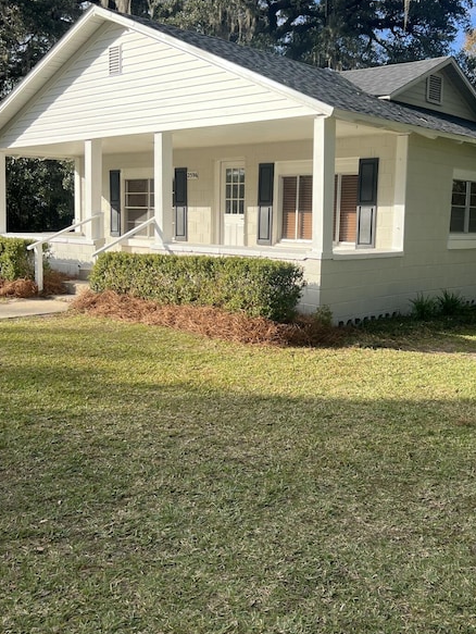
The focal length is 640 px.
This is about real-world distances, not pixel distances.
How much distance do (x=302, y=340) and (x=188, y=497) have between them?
4.53 m

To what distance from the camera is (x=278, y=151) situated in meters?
12.6

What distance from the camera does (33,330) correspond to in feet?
27.8

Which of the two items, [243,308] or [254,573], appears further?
[243,308]

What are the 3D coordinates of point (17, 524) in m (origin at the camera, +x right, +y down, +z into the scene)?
(-1.10, 1.04, 3.32)

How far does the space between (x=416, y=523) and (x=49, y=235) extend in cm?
1133

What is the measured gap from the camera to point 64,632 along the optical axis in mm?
2483

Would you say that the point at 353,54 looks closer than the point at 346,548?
No

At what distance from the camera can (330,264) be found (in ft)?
28.7

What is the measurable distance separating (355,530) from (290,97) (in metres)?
6.83

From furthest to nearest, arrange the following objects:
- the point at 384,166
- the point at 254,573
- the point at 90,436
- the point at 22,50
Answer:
the point at 22,50 > the point at 384,166 > the point at 90,436 > the point at 254,573

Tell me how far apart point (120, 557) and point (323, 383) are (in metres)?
3.42

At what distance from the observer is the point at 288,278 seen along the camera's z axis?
8.09 meters

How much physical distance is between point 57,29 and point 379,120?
668 inches

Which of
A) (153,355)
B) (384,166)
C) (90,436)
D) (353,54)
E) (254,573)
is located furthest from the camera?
(353,54)

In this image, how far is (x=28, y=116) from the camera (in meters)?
13.8

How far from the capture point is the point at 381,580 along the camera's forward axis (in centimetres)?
281

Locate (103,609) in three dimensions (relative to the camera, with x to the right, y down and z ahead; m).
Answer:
(-0.53, 1.16, 2.62)

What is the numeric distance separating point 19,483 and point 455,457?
2746 mm

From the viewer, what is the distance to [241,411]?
5.21 meters

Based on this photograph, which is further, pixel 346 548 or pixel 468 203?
pixel 468 203

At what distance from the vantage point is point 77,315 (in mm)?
9633

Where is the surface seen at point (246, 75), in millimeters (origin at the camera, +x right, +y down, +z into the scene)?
(122, -3513, 9253)
